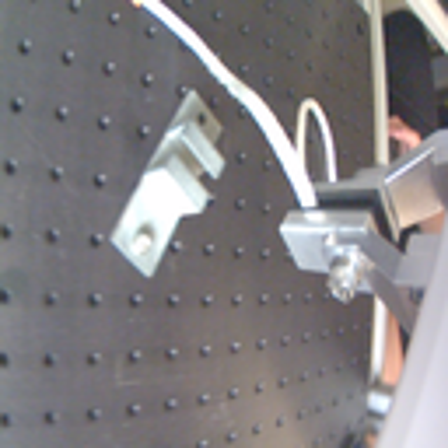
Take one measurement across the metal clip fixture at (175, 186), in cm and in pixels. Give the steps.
Physical size ≈ 3.4 cm
Edges: (148, 172), (203, 202)
Apparent size = sqrt((203 - 148)^2 + (202 - 172)^2) = 63 px
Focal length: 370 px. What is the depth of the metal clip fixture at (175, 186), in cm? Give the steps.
Distance from the camera = focal length * physical size / apparent size = 370 * 3.4 / 63 = 20.0 cm
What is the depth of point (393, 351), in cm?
55.0
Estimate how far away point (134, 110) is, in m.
0.21
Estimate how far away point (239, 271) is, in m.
0.26
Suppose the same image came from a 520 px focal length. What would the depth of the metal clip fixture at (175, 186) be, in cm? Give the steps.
Distance from the camera = focal length * physical size / apparent size = 520 * 3.4 / 63 = 28.1 cm
